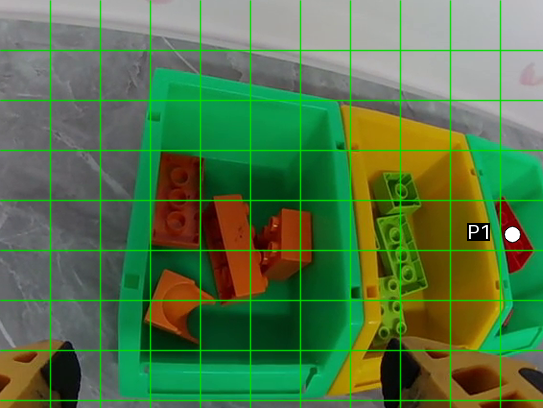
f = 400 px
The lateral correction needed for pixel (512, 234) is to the right.
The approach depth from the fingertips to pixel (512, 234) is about 17.0 cm.
